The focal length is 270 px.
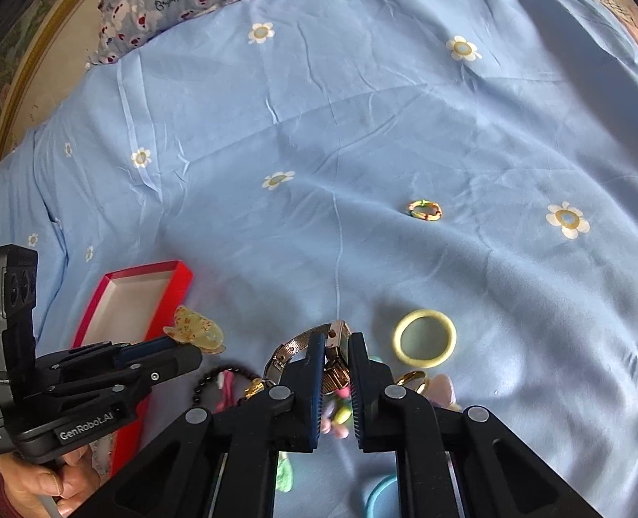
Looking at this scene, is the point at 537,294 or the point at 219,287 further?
the point at 219,287

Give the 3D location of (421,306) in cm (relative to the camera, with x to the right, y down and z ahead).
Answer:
(6.6, 3.0, 16.5)

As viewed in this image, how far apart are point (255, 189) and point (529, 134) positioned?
0.369 m

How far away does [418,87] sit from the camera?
0.301 m

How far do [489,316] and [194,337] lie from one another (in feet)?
0.623

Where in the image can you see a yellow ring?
(424, 338)

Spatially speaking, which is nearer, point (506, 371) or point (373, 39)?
point (506, 371)

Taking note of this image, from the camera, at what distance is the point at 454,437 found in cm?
5.7

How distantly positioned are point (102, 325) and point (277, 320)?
0.313 meters

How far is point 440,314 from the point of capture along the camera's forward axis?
0.148 metres

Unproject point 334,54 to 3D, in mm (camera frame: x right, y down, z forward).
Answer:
(19, -312, 329)

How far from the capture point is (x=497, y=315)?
0.454 feet

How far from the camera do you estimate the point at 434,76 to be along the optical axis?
0.291 meters

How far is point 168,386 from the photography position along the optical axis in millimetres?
203

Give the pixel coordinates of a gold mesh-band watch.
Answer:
[334,368]

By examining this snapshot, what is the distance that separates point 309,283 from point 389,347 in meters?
0.085

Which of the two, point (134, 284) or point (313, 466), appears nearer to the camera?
point (313, 466)

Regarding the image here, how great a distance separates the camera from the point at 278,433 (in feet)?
0.203

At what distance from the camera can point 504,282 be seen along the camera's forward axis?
5.59 inches

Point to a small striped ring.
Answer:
[424,210]
